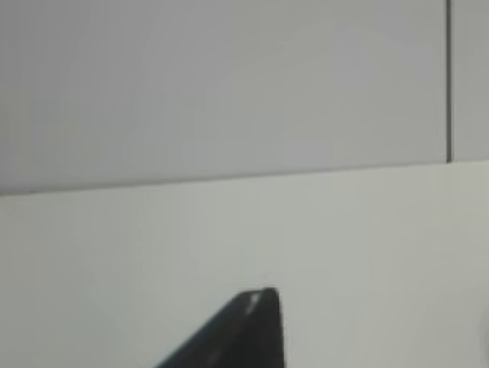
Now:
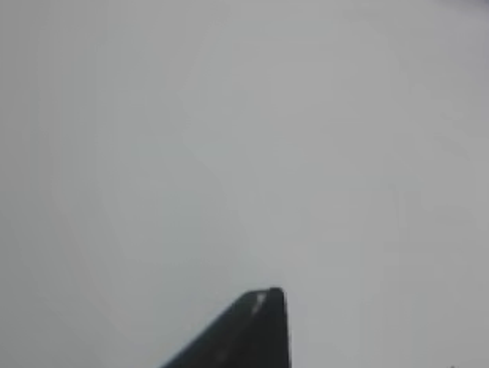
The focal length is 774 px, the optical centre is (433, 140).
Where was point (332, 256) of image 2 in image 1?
out of view
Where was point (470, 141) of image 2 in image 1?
out of view
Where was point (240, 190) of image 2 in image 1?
out of view
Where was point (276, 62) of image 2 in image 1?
out of view
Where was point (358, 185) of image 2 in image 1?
out of view
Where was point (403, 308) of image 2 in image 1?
out of view
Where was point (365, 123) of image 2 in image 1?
out of view
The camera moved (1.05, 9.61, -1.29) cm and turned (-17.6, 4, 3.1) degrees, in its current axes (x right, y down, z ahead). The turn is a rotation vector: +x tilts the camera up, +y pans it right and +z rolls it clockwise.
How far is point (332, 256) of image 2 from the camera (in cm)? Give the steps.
Same point in image 1: out of view, so can't triangulate
Estimated depth ≈ 39.5 cm
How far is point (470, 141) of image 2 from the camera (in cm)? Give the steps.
Same point in image 1: out of view, so can't triangulate
Estimated depth ≈ 44.2 cm
